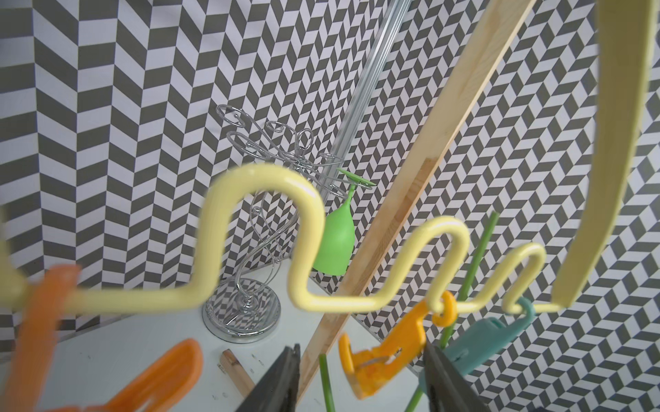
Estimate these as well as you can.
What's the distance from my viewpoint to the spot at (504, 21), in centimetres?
15.3 centimetres

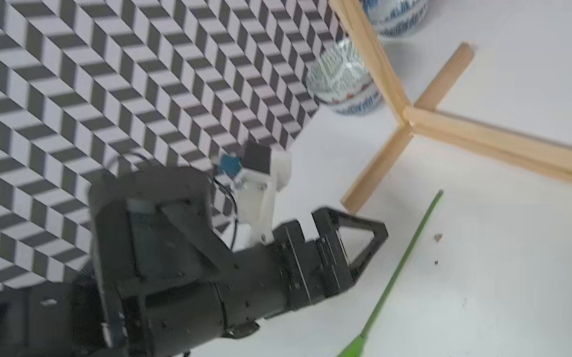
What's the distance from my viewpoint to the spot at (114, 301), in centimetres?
24.5 centimetres

